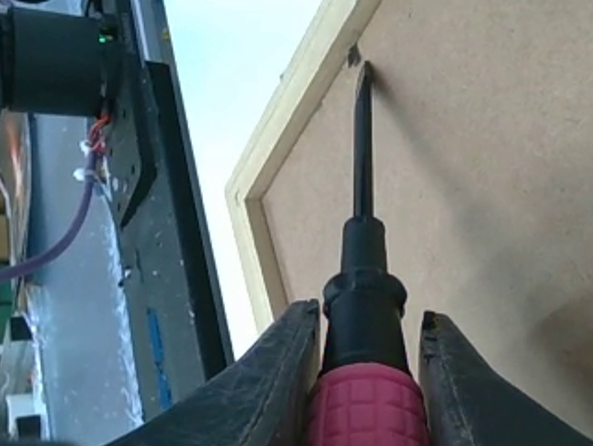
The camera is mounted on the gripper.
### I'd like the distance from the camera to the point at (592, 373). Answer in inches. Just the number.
5.0

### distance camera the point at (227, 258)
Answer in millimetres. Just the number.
319

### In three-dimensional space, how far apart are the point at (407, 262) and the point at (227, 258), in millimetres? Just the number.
149

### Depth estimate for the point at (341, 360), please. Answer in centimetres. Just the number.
11.9

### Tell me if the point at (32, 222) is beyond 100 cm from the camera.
no

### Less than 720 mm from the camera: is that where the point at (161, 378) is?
yes

